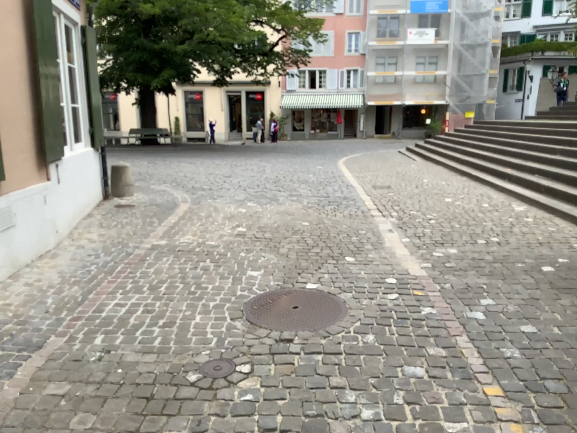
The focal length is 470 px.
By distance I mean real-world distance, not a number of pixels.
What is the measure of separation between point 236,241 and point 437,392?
270 centimetres

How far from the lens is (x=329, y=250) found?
438cm

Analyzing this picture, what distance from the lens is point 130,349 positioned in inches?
104

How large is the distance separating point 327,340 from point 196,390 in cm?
83

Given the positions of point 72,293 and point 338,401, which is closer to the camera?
point 338,401

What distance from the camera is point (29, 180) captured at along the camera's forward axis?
417cm

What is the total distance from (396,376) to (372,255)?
1.92 meters

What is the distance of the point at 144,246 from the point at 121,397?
91.6 inches

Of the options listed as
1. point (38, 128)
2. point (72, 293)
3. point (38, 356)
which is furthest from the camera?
point (38, 128)

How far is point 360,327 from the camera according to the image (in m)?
2.90

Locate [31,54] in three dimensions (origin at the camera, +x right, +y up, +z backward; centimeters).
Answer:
(-218, 141, -409)

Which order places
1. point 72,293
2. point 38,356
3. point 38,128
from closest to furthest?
point 38,356
point 72,293
point 38,128

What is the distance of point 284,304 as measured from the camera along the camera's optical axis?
3211 mm

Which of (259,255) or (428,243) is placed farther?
(428,243)

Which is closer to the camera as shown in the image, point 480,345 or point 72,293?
point 480,345

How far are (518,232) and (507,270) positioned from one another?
129 cm

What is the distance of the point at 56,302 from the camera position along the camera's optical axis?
3219 millimetres

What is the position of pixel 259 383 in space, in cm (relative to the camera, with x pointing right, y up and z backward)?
(-12, -82, -233)

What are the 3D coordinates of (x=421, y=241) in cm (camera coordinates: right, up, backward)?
(135, -24, -461)

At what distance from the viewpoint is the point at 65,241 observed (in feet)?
14.8

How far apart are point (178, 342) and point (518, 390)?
179 cm

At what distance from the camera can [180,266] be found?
12.8ft

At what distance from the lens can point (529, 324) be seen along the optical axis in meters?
2.89
